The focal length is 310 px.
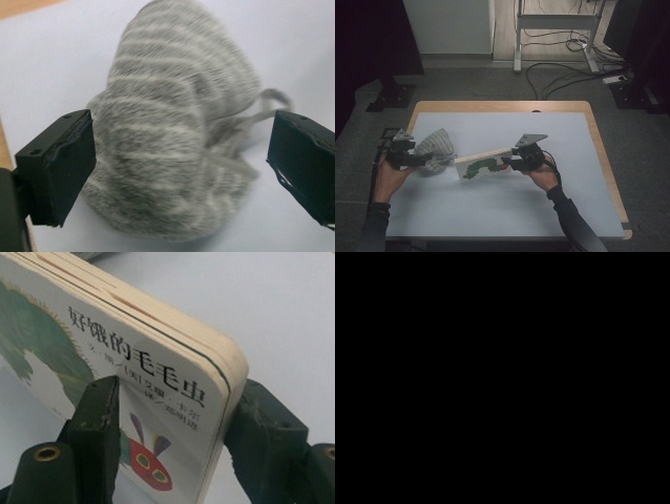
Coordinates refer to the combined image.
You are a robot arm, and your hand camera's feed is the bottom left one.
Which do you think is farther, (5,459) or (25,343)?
(5,459)

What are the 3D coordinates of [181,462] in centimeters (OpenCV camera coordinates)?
(0.5, 2.9, 10.6)

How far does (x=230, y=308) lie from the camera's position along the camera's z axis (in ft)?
0.920

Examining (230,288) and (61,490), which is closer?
(61,490)

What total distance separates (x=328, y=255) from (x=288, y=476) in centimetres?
32.6

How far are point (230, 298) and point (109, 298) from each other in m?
0.227

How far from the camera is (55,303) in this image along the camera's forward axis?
89 mm

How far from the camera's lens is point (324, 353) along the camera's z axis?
248mm

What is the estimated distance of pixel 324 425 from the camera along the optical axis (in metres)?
0.208

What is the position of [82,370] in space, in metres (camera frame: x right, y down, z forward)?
(-0.032, -0.003, 0.115)

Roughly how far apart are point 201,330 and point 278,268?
28.1 cm

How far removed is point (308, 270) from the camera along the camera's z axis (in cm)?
31.7

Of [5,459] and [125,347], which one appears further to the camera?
[5,459]

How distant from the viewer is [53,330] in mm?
104

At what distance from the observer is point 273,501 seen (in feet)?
0.257

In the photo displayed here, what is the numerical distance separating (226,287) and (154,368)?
0.243 meters

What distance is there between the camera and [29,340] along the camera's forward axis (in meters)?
0.143
